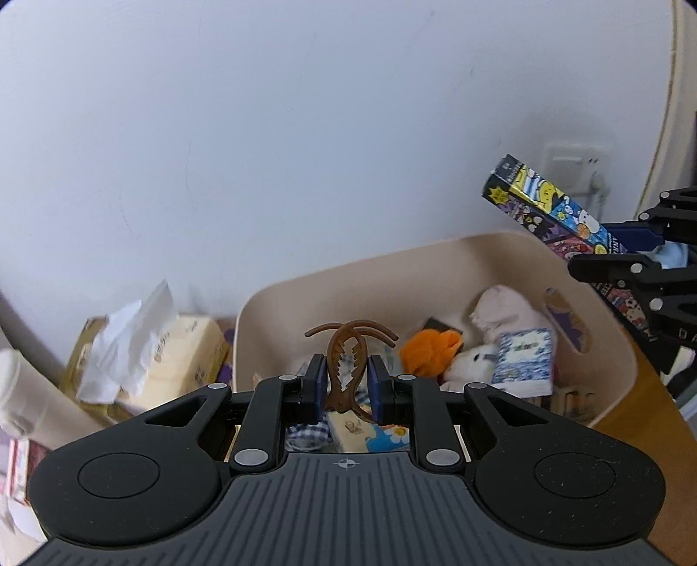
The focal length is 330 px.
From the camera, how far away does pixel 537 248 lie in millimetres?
292

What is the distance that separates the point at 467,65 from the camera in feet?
0.875

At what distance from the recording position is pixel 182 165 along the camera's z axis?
0.906 ft

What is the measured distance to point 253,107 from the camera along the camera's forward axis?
0.259 m

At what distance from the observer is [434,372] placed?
28.7 cm

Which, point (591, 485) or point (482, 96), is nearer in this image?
point (591, 485)

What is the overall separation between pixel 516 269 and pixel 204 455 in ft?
1.143

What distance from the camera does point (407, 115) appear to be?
11.74 inches

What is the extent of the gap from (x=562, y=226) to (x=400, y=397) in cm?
13.6

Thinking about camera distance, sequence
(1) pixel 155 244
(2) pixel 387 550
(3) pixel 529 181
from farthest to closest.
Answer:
(1) pixel 155 244, (3) pixel 529 181, (2) pixel 387 550

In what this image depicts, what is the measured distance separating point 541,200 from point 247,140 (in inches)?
10.05

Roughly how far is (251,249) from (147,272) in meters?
0.134

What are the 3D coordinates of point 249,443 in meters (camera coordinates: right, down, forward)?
(-0.021, 0.035, 0.067)

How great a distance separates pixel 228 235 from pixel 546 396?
348 mm

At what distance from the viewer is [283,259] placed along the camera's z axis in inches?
15.14

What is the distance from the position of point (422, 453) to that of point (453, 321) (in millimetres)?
328

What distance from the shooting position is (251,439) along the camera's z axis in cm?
6.8

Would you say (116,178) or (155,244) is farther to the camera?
(155,244)

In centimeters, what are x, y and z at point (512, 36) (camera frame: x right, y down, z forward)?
(19.2, -28.8, 24.3)

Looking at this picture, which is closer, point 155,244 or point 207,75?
point 207,75

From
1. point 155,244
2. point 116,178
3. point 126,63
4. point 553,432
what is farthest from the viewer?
point 155,244

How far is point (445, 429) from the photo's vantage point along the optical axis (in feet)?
0.235

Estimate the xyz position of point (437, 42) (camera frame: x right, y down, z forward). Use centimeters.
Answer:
(9.4, -24.9, 24.6)
